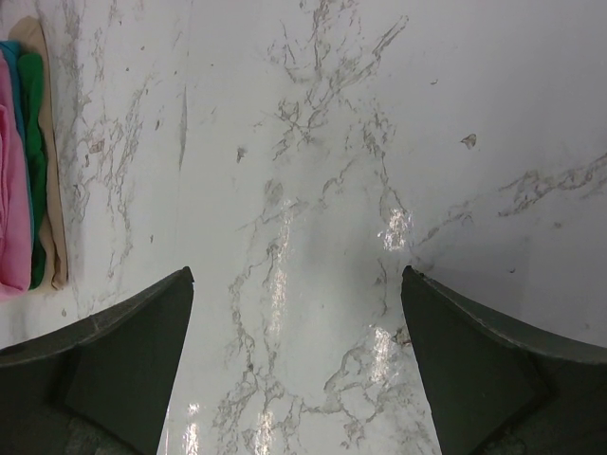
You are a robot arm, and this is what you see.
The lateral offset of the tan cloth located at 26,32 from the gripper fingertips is 10.2 in left.
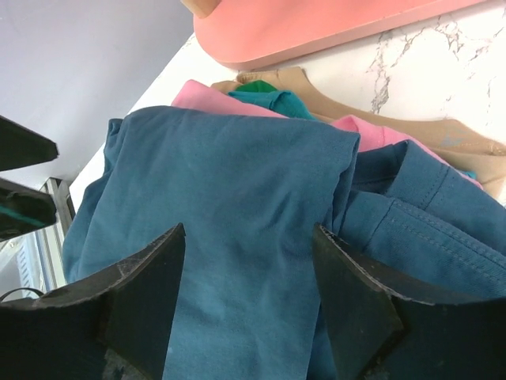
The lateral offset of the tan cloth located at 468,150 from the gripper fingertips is 5.9 in right.
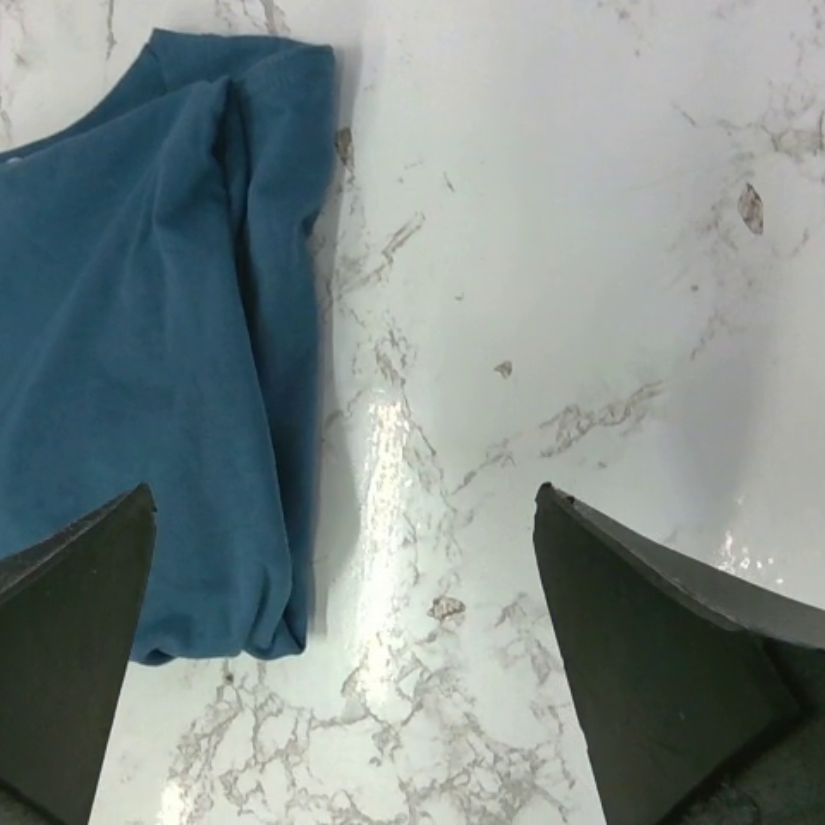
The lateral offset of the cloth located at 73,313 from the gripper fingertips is 3.9 in left.
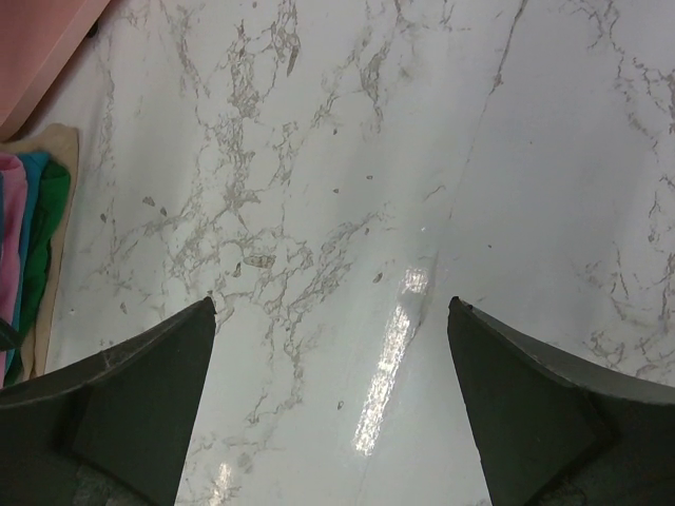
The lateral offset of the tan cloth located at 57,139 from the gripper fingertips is 10.6 in left.
